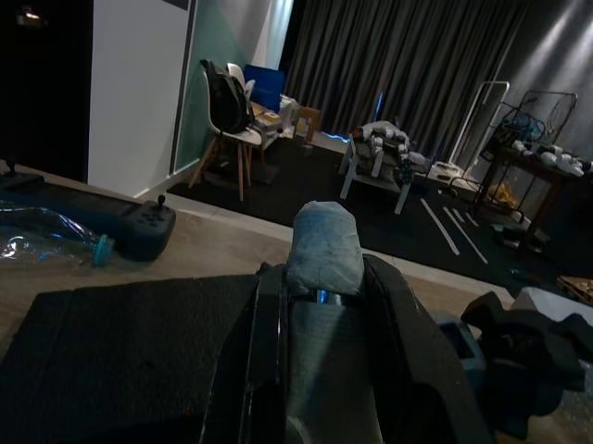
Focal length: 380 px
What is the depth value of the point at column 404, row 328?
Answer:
73 mm
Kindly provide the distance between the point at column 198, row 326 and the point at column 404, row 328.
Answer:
213 mm
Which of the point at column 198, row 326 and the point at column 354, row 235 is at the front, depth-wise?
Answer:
the point at column 354, row 235
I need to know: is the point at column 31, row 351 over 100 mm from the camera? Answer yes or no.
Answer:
yes
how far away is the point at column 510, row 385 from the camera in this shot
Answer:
261 mm
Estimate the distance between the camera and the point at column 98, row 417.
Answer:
189 mm
